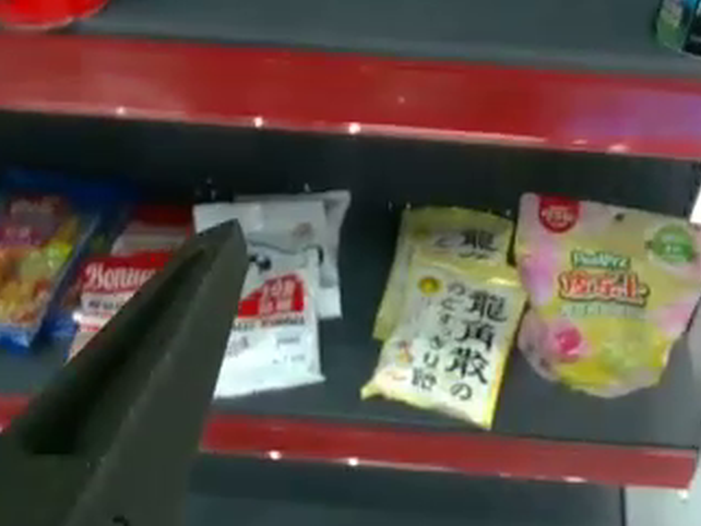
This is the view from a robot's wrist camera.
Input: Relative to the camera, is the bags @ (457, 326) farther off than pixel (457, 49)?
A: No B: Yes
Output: B: Yes
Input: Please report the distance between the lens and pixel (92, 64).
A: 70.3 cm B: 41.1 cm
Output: B: 41.1 cm
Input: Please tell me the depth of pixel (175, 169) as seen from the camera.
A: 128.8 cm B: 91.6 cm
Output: B: 91.6 cm
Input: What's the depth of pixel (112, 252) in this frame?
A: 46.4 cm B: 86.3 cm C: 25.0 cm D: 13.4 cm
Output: B: 86.3 cm
